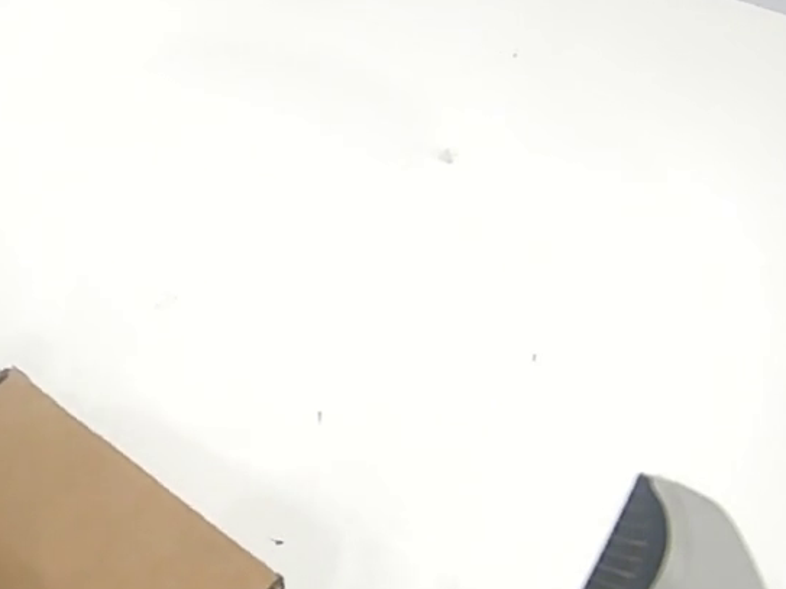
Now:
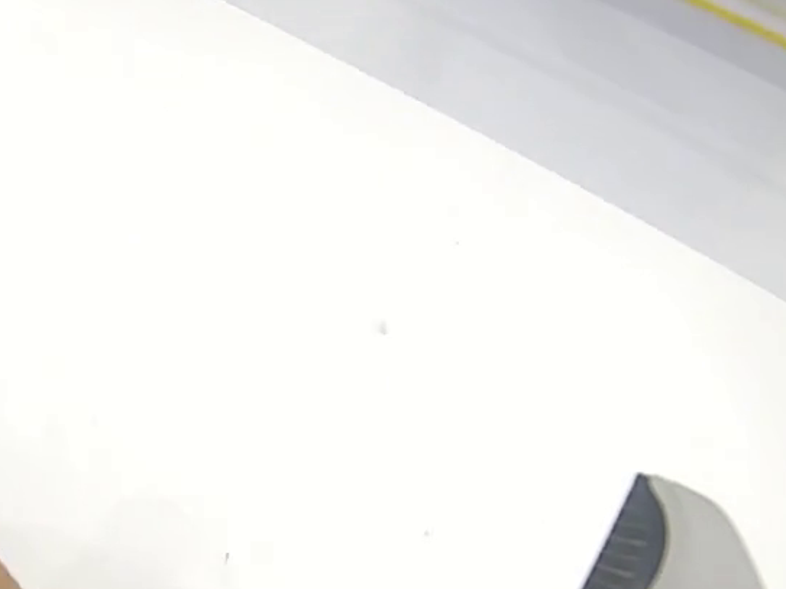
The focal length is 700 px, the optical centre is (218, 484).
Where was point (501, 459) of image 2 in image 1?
[615, 258]
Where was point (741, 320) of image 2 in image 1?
out of view
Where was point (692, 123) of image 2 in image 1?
out of view
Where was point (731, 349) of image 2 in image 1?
out of view
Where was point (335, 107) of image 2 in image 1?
out of view
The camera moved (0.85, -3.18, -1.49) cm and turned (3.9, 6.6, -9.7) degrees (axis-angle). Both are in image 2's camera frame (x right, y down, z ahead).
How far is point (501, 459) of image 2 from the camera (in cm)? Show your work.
Same point in image 1: (615, 258)
Lens distortion: small
Corrected for the turn = (615, 258) rotated by (-3.9, -6.6, 9.7) degrees = (535, 379)
Shift in y = 379 − 459 = -80 px
Pixels from centre = 379 − 484 = -105 px
Depth = (focal length × move down − pixels from centre × move ahead) / shift = (700 × (-3.18) − (-105) × (-1.49)) / (-80) = (-2226 − 156.45) / (-80) = -2382.45 / (-80) = 29.8 cm
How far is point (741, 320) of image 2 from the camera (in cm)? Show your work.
Same point in image 1: out of view, so can't triangulate
Depth ≈ 35.7 cm
